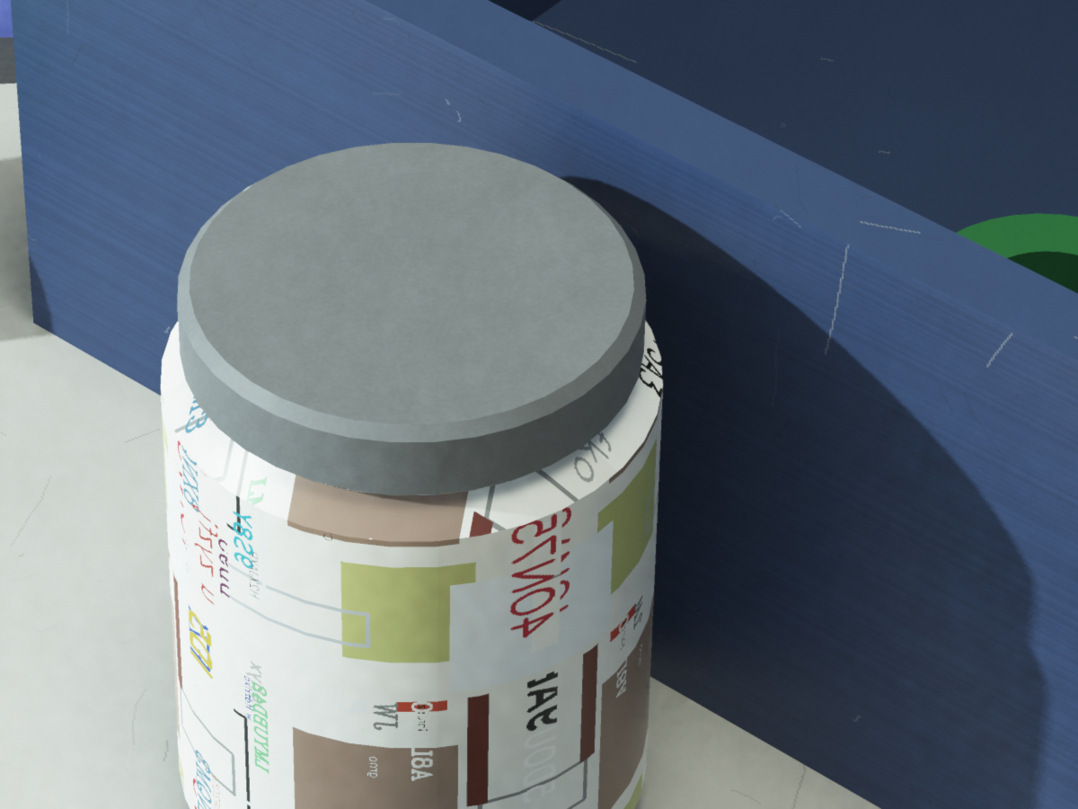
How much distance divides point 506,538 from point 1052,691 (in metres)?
0.102

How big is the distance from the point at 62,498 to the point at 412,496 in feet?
0.535

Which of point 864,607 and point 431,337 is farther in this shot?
point 864,607

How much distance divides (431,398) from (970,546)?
0.330 ft

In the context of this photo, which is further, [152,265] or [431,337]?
[152,265]

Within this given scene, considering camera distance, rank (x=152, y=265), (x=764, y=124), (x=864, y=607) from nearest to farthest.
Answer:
(x=864, y=607)
(x=152, y=265)
(x=764, y=124)

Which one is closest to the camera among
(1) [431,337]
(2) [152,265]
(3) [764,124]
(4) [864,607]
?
(1) [431,337]

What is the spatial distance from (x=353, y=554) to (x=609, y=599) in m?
0.050

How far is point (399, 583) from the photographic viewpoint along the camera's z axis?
2.460 feet

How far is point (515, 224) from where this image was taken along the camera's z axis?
77.3cm

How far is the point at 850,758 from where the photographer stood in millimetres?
831

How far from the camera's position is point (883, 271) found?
760 millimetres

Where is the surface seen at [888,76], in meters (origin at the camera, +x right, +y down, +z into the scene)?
(0.074, -0.069, 0.992)

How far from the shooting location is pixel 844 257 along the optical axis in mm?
764

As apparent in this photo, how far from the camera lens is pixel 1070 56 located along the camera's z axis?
99.8cm

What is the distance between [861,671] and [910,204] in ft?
0.551

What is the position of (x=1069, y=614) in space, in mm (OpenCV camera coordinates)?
(87, 35, 773)

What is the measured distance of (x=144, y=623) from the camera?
86.6 cm

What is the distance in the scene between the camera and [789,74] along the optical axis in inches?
39.04

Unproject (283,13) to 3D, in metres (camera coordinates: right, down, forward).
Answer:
(-0.045, -0.069, 0.827)

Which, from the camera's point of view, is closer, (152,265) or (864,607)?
(864,607)

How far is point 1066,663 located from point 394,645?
11.3cm

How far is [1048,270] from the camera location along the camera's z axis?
92.1cm
